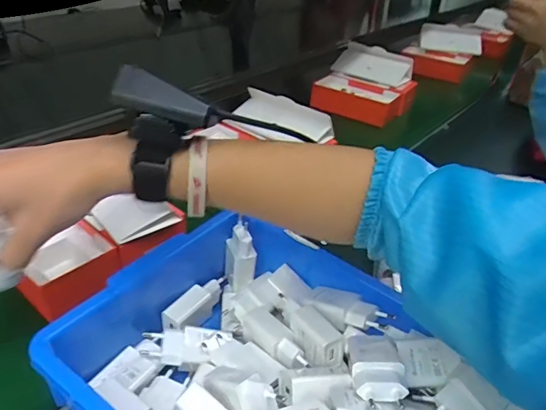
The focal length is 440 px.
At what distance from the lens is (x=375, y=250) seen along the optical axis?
321 mm

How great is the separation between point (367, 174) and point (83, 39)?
5.886 feet

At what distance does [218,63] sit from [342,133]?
2.932 feet

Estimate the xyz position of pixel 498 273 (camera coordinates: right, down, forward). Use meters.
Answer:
(0.114, 0.035, 0.223)

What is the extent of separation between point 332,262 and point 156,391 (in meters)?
0.195

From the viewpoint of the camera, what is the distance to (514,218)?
0.236 m

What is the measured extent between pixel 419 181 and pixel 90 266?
351 millimetres

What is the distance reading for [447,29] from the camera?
1218mm

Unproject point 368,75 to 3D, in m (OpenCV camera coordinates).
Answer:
(0.213, -0.290, 0.990)

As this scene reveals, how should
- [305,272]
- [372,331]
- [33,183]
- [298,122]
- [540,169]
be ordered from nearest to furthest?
[33,183] < [372,331] < [305,272] < [298,122] < [540,169]

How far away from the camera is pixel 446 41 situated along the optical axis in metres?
1.194

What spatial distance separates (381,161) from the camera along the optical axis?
0.314m

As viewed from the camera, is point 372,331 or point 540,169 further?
point 540,169

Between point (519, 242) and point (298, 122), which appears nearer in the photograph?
point (519, 242)

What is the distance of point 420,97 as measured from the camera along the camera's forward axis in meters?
1.372

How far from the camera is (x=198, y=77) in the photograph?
1800 mm

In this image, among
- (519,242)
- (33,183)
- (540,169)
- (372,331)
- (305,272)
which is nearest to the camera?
(519,242)

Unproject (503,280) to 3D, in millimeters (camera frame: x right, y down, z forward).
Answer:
(115, 38, 222)

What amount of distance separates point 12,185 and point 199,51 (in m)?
1.550

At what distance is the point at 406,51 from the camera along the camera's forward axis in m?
1.321

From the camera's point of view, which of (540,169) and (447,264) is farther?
(540,169)

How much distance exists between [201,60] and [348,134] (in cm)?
97.7

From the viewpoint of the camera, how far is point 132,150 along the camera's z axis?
1.016 ft
